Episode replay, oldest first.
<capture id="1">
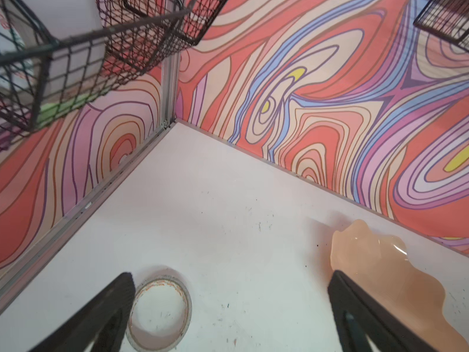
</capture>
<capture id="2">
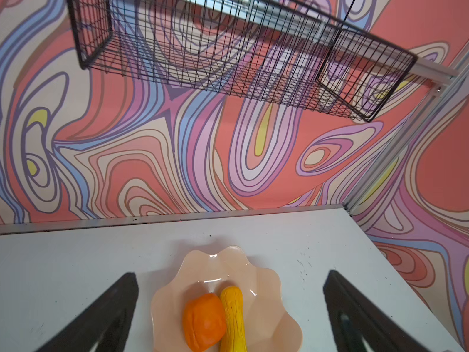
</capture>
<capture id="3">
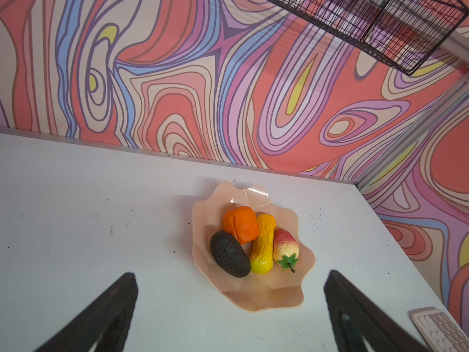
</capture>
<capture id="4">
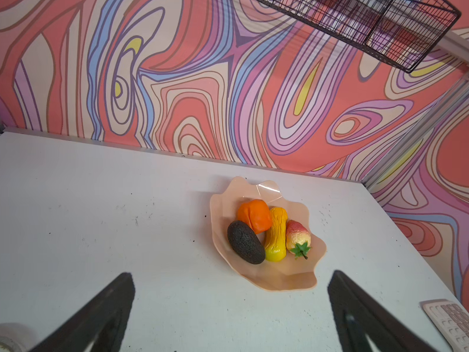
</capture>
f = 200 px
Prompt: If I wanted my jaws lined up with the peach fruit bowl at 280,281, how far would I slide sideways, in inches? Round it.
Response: right: 4

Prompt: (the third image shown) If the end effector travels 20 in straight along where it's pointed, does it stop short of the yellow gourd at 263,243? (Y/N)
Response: N.

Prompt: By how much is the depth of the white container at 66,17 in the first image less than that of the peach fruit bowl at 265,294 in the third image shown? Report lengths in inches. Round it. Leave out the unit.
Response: 9

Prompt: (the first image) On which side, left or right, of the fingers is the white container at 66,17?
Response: left

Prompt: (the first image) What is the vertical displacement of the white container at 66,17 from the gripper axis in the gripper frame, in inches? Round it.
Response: up: 4

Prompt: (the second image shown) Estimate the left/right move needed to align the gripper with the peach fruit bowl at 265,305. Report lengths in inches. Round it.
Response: right: 3

